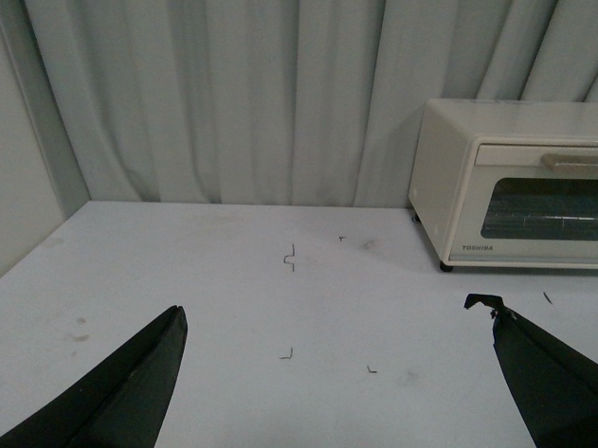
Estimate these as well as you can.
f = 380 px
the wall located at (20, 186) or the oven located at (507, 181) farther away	The wall.
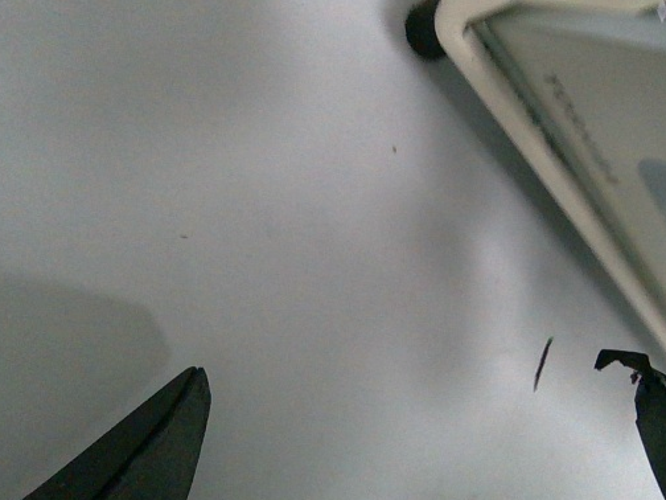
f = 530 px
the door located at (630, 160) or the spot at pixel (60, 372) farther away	The door located at (630, 160).
